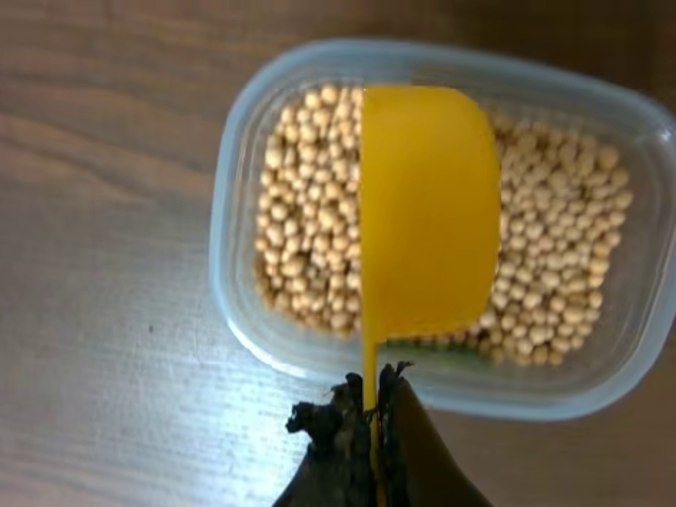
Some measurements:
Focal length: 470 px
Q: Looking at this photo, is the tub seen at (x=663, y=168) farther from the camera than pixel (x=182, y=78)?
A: No.
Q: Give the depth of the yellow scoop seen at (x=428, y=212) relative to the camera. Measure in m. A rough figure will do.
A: 0.10 m.
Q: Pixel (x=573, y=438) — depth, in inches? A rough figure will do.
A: 9 in.
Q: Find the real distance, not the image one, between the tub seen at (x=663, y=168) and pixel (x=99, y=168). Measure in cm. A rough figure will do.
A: 24 cm.
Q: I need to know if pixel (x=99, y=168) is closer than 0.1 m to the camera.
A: No.
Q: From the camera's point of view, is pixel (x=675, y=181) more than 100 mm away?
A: Yes.
